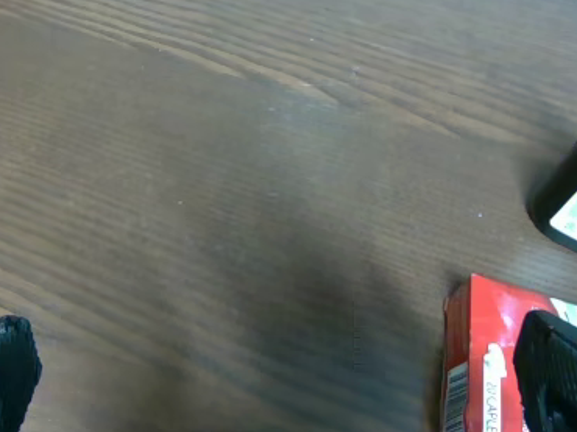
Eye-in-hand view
Measured at the fingertips, my distance to the red box at pixel 487,308 is 145 mm.
